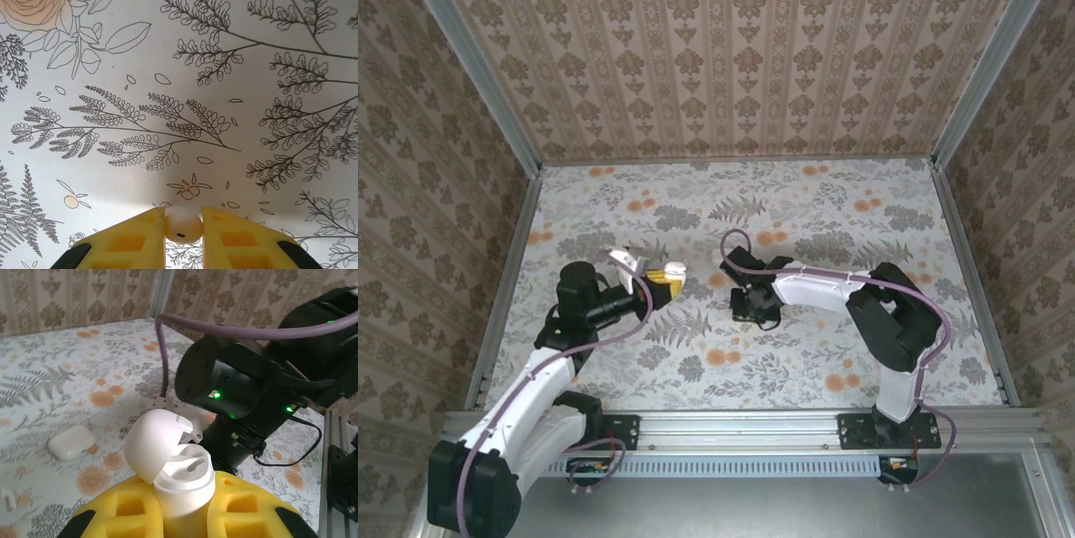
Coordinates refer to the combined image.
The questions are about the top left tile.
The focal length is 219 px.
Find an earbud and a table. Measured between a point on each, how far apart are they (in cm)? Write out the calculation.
Earbud: pixel (182, 224), depth ≈ 8.8 cm
Table: pixel (168, 84), depth ≈ 8.6 cm
Gap across the image ≈ 5.6 cm
Depth gap = 8.8 - 8.6 = 0.2 cm
Distance = sqrt(gap across the image^2 + depth gap^2) = sqrt(5.6^2 + 0.2^2) = 5.6 cm
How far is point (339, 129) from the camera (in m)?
0.077
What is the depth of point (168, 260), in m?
0.111
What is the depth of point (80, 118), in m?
0.099
